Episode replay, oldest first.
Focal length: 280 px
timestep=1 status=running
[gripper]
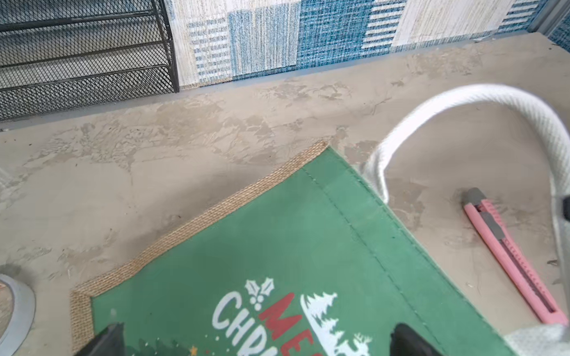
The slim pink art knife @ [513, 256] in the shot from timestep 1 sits 34.9 cm from the camera.
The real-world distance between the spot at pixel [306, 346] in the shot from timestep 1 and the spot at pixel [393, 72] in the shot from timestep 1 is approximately 49.6 cm.
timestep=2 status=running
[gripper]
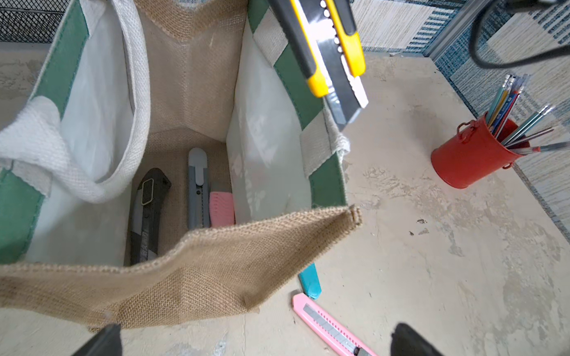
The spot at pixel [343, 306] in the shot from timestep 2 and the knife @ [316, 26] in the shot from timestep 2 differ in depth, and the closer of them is the knife @ [316, 26] in the shot from timestep 2.
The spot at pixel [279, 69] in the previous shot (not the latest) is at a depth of 56.0 cm.
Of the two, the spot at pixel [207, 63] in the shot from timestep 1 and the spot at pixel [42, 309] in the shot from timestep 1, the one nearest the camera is the spot at pixel [42, 309] in the shot from timestep 1.
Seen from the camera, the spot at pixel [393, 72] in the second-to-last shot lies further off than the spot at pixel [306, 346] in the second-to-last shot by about 36.0 cm.
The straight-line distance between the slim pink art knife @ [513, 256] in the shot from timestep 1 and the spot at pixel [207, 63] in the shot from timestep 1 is 52.6 cm.
